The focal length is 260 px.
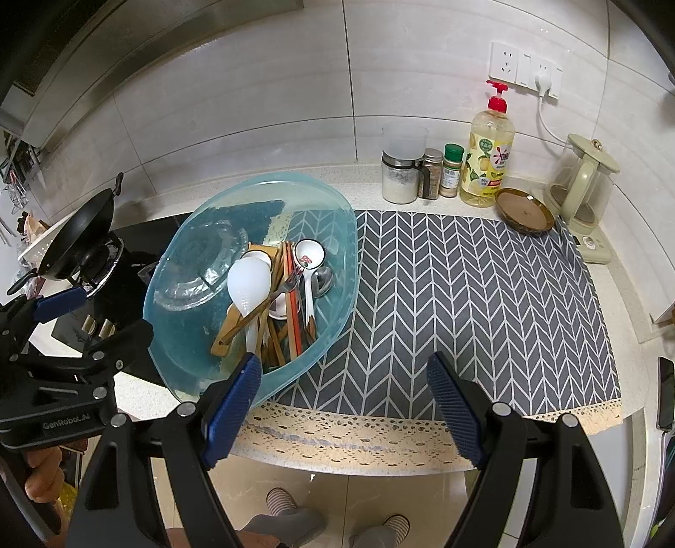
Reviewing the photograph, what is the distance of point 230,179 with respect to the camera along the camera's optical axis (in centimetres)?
59.0

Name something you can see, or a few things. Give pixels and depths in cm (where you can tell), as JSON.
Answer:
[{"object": "kettle", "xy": [586, 185]}, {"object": "dish soap bottle", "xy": [486, 160], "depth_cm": 39.5}, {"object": "brown saucer", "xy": [525, 211], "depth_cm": 45.0}, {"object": "herringbone mat", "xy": [465, 296], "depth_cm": 35.0}, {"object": "basin", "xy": [269, 181], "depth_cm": 38.5}]

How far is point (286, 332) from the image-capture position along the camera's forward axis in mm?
327

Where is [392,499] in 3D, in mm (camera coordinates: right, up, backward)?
(209, -867, -709)

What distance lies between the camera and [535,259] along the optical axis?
37.8 cm

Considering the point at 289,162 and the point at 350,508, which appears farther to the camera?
the point at 350,508

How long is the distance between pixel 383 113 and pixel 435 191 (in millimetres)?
193

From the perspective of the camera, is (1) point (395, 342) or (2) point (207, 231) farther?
(2) point (207, 231)

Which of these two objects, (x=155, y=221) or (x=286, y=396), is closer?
(x=286, y=396)

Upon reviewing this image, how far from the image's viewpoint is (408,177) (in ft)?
1.486

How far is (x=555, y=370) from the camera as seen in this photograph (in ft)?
0.827

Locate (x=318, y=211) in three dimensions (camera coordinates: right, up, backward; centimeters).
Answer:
(-3.5, 11.8, -48.1)

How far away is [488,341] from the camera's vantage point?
0.991ft

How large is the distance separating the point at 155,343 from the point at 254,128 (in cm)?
47.9

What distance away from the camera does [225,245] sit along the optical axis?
45.0 centimetres

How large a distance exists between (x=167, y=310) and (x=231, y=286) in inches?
3.75

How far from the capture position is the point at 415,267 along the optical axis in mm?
394

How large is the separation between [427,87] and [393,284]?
38.8 cm
